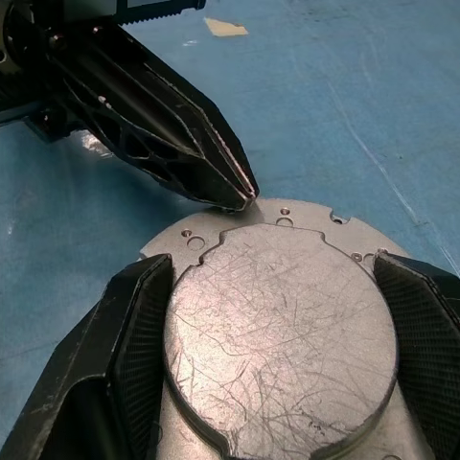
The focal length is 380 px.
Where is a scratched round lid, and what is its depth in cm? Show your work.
Location: (280, 340)
Opposite edges: (171, 388), (382, 299)
Size in pixels = √((382 − 171)² + (388 − 299)²) = 229 px
Real size ≈ 5.1 cm
Distance from the camera = focal length × real size / size in pixels = 380 × 5.1 / 229 = 8.5 cm
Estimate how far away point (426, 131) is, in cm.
20.5
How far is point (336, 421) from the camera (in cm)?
6.9
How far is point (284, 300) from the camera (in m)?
0.09
